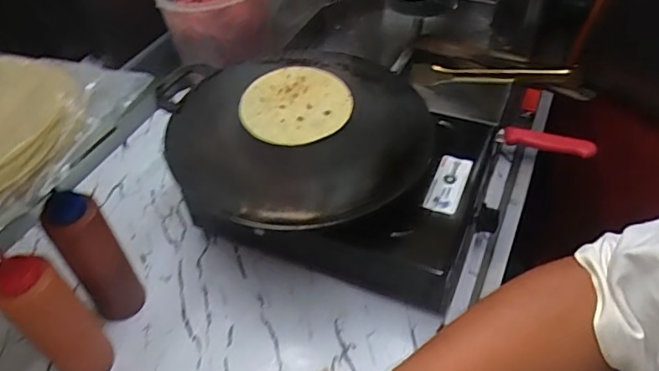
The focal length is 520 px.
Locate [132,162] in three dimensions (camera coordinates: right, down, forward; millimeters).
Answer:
(-312, -37, 820)

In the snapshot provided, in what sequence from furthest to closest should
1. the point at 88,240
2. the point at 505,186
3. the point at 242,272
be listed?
the point at 505,186 > the point at 242,272 > the point at 88,240

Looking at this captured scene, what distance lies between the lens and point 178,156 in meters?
0.603

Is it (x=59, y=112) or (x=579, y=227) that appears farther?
(x=579, y=227)

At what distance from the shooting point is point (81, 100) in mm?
456

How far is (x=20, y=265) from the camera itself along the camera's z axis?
467 mm

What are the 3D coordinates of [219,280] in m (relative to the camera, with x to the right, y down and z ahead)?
(-0.142, 0.122, 0.665)

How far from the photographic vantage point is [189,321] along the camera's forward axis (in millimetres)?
625

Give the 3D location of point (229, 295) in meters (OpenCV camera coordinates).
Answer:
(-0.126, 0.137, 0.648)

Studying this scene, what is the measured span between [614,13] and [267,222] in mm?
984

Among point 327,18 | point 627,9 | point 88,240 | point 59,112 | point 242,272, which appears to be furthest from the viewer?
point 627,9

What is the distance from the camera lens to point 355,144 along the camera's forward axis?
628 millimetres

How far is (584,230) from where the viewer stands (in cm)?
96.0

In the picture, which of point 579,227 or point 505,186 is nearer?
point 505,186

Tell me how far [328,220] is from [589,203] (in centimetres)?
60.3

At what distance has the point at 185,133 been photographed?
631 millimetres

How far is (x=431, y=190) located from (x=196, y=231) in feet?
1.061

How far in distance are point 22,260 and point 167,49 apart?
51.2cm

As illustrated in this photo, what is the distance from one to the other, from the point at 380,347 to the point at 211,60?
0.536 m

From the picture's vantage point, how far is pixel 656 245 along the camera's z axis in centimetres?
30.8

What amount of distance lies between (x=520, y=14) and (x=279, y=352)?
73.9cm

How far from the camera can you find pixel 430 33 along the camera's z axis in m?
0.920

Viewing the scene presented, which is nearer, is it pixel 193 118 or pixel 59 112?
pixel 59 112
